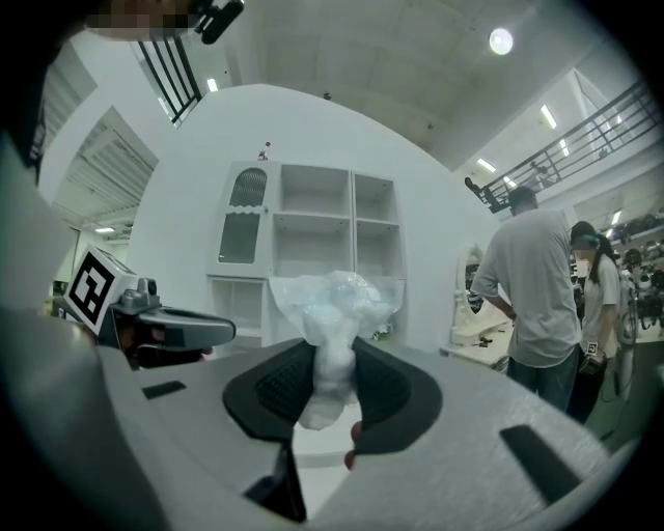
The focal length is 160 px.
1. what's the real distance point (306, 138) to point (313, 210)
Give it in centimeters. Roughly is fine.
70 cm
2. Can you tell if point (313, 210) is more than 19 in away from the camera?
yes
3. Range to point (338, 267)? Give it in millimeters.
985 mm
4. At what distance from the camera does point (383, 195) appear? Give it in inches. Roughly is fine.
40 in
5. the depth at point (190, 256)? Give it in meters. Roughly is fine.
0.77 m
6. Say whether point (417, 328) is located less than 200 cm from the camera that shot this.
yes
